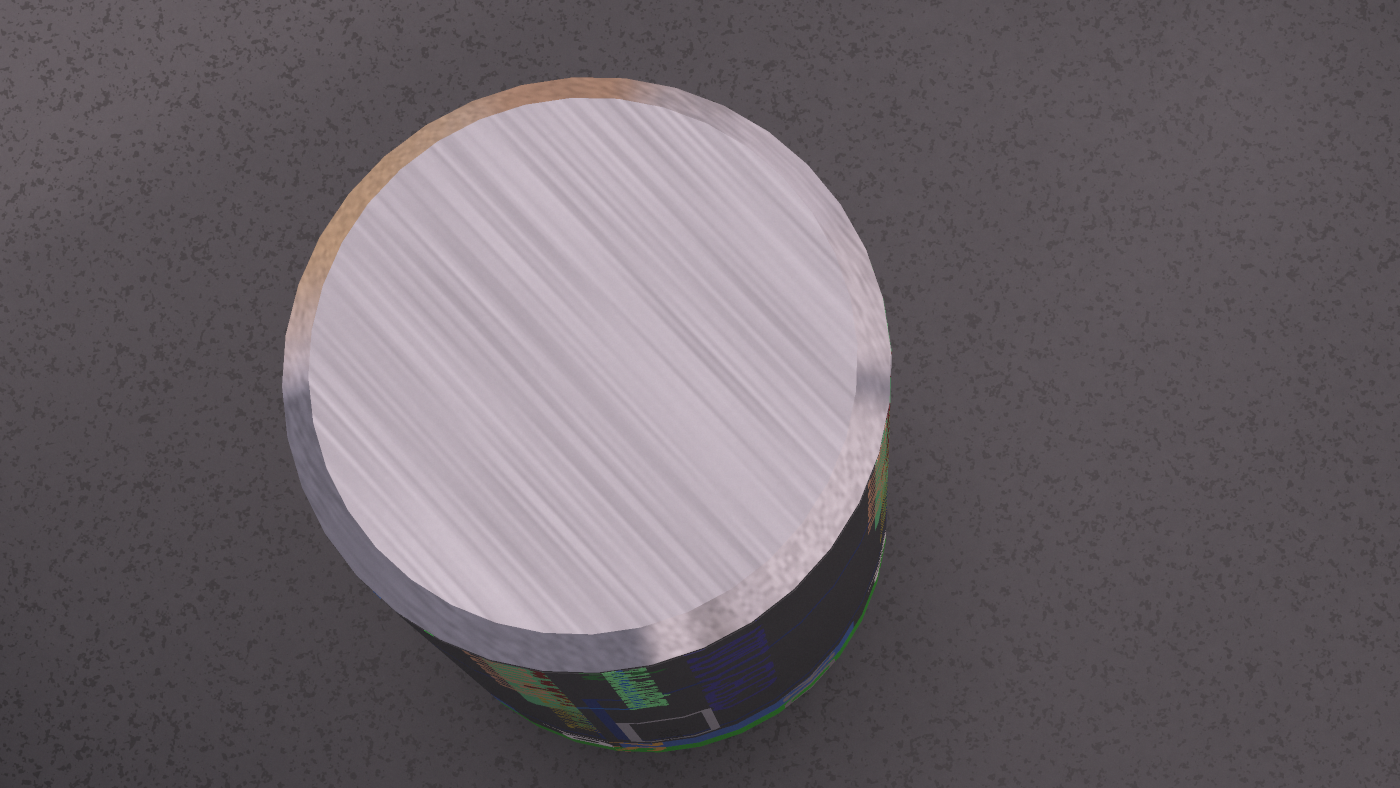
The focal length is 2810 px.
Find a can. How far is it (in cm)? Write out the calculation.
Location: (601, 408)
Edge pixels: (284, 404), (889, 423)
Apparent size = sqrt((889 - 284)^2 + (423 - 404)^2) = 605 px
Physical size ≈ 7.3 cm
Distance from the camera = focal length * physical size / apparent size = 2810 * 7.3 / 605 = 33.9 cm
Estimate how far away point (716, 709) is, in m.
0.39
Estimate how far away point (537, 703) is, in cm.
37.8
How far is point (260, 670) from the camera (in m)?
0.44
